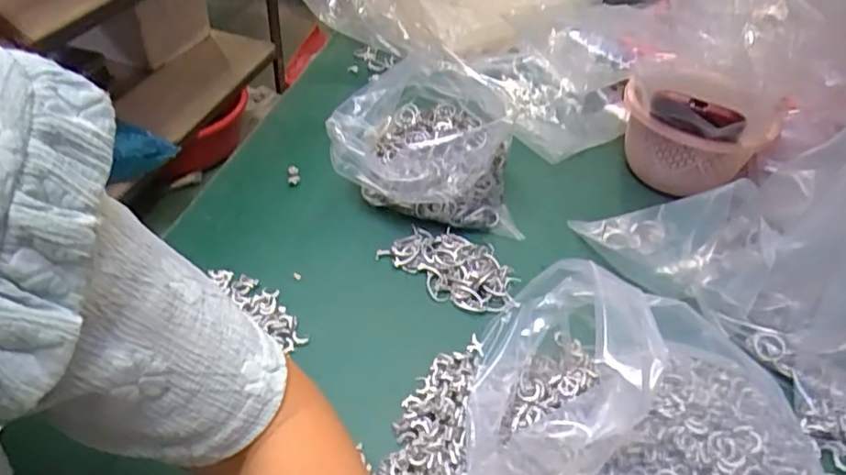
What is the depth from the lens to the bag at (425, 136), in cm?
56.1
